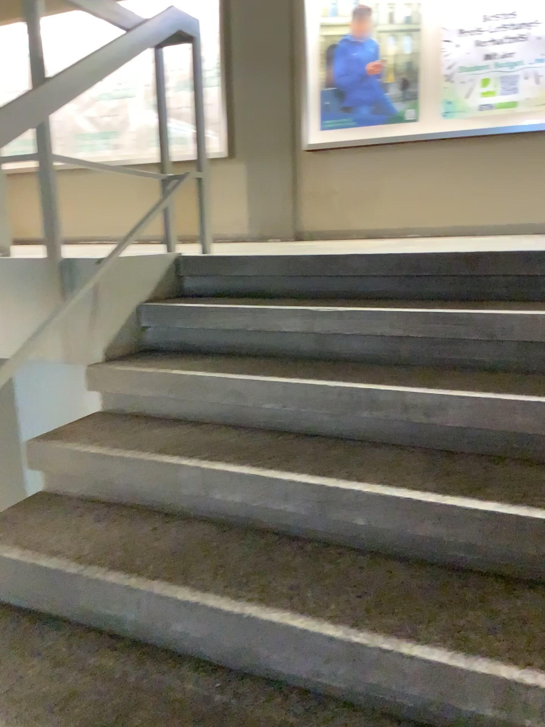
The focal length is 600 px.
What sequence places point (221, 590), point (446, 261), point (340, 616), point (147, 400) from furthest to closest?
1. point (446, 261)
2. point (147, 400)
3. point (221, 590)
4. point (340, 616)

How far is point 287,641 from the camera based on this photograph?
1.15m

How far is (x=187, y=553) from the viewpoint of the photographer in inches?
55.3

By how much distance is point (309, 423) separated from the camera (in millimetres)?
1679

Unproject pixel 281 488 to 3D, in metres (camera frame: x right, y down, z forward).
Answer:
(0.02, 0.31, 1.41)

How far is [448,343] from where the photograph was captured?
176 centimetres

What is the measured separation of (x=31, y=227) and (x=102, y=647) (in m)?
1.74

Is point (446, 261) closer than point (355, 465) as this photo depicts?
No

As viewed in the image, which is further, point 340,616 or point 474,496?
point 474,496

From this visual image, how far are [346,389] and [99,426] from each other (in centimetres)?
77

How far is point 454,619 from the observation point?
1.14m

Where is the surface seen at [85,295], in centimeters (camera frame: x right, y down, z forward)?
(-57, -18, 185)

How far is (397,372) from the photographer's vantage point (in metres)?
1.74

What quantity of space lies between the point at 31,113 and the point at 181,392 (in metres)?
0.87

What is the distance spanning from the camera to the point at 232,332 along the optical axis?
6.70 feet

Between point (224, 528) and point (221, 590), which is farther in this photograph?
point (224, 528)

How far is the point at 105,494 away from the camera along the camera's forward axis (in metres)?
1.71

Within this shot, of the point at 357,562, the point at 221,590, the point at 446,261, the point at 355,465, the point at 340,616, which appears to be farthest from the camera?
the point at 446,261

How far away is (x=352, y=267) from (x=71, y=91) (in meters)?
1.10

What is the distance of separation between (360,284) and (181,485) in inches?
39.9

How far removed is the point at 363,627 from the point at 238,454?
23.3 inches

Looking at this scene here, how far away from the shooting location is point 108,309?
2021 mm

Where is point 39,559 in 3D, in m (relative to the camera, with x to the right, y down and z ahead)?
(-0.53, 0.47, 1.39)
